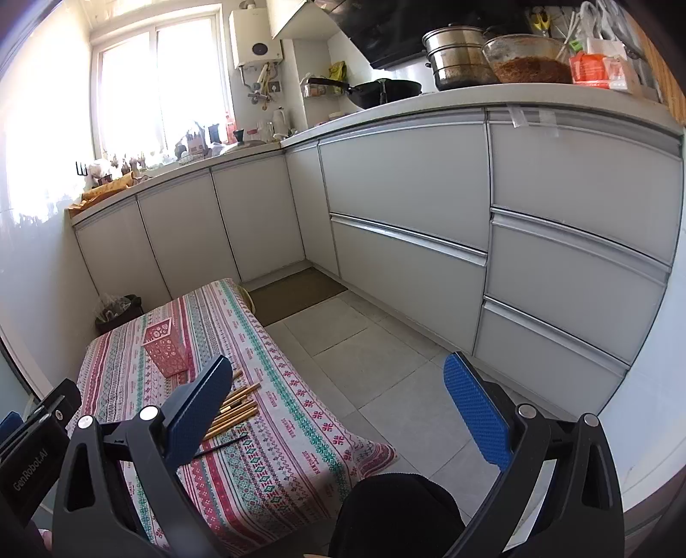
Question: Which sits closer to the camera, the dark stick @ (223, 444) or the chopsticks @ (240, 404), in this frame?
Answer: dark stick

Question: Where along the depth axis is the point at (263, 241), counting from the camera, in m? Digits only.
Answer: 1.383

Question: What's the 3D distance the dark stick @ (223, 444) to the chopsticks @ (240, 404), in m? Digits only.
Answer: 0.083

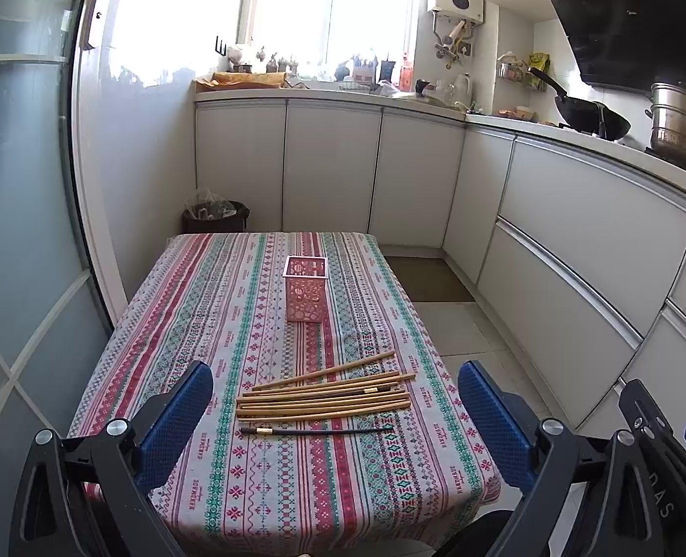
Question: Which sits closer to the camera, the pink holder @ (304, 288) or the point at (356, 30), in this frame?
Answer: pink holder @ (304, 288)

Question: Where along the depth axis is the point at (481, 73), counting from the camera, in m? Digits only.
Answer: 1.351

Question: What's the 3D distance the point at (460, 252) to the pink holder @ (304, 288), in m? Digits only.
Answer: 1.018

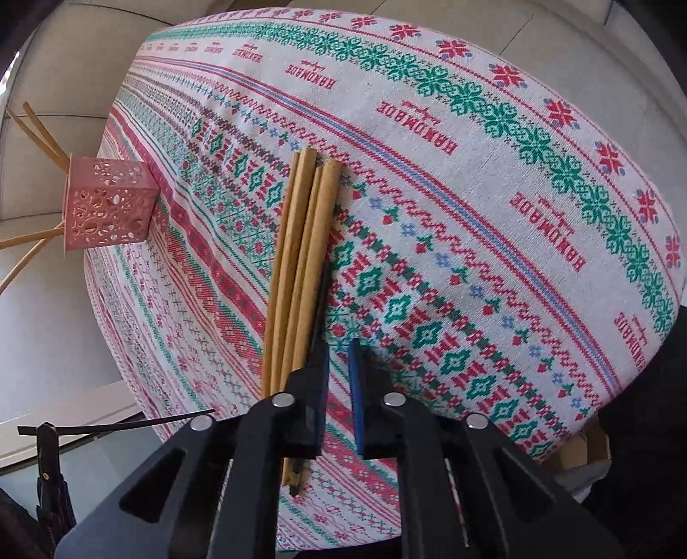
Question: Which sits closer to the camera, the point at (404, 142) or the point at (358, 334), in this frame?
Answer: point at (404, 142)

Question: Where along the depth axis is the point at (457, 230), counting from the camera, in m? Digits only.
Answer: 0.095

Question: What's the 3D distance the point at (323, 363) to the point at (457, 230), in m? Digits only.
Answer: 0.075

